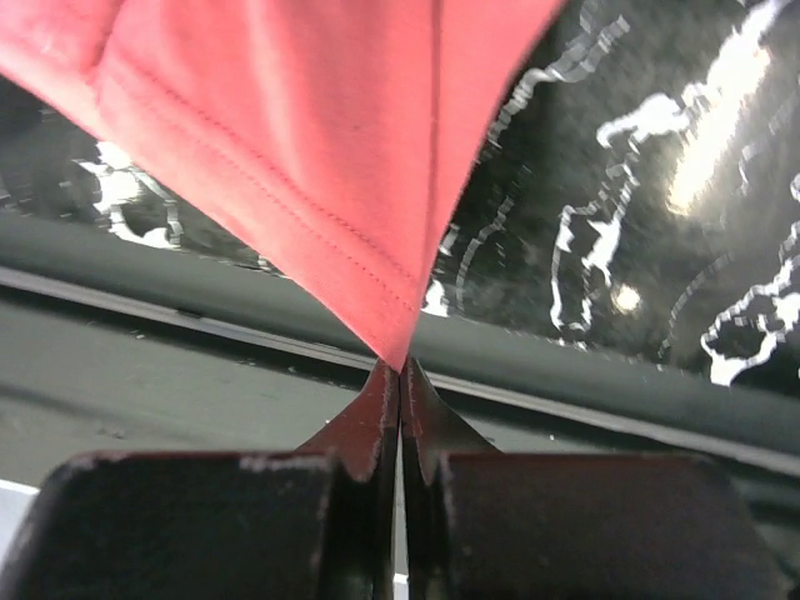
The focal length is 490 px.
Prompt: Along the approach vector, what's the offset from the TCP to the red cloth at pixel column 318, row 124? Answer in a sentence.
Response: The approach depth from the fingertips to the red cloth is about 4.0 centimeters.

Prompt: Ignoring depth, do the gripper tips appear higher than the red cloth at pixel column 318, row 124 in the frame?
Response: No.

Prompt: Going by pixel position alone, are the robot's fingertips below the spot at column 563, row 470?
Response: No.

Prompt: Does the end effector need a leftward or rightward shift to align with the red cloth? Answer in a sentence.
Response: Horizontally, the red cloth is offset from the gripper to the left.

